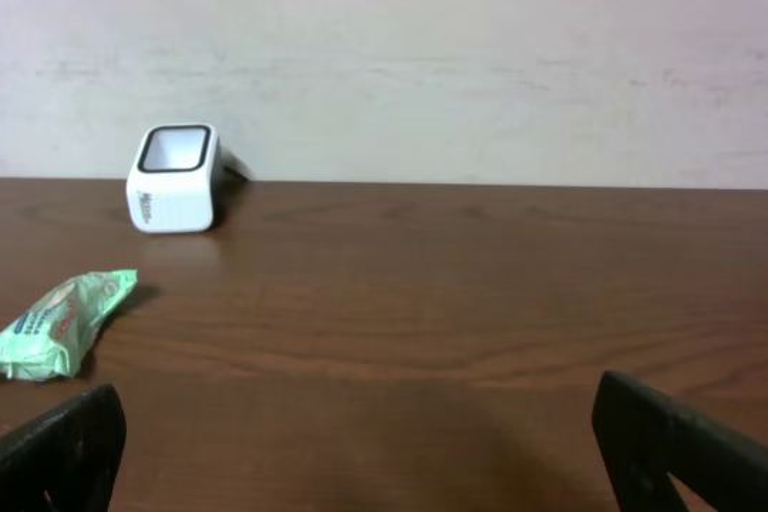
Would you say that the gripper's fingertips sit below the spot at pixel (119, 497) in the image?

No

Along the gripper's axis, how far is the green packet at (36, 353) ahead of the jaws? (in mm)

About 175 millimeters

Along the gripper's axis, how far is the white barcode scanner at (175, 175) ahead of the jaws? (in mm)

About 389 millimeters

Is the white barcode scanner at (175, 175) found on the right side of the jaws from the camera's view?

No

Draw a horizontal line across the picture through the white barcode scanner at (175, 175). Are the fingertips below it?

Yes

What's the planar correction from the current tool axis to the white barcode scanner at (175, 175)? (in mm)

181 millimeters to the left; 51 millimeters down

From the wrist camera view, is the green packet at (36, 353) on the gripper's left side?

Yes

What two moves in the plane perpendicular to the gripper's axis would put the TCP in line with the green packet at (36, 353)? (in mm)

209 millimeters to the left; 114 millimeters down

